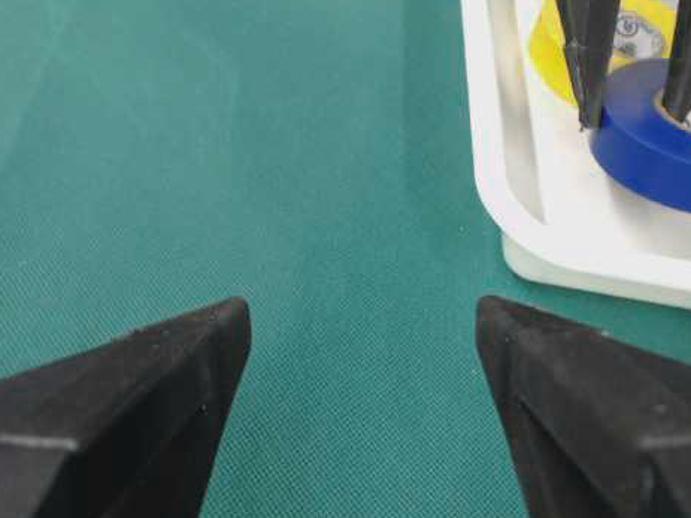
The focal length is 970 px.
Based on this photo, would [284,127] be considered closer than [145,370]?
No

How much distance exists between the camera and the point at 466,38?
1.127 ft

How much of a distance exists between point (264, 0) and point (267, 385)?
0.611 feet

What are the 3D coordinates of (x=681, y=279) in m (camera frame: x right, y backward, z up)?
(0.099, -0.283, -0.006)

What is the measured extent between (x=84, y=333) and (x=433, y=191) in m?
0.126

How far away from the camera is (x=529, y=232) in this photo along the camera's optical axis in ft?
0.917

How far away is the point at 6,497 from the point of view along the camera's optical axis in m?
0.080

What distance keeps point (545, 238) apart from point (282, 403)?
0.089m

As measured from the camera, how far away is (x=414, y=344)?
289mm

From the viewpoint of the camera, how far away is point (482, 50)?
33.0 cm

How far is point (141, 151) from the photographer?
332mm

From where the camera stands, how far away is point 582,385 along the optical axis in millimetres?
103

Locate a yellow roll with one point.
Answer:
(555, 41)

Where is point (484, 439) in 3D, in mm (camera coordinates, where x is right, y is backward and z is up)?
(39, -271, -51)

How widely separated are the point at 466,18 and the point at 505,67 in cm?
4.8

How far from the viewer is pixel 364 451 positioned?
10.36 inches

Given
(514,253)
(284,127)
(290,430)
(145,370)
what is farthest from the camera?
(284,127)

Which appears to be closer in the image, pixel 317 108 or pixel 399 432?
pixel 399 432
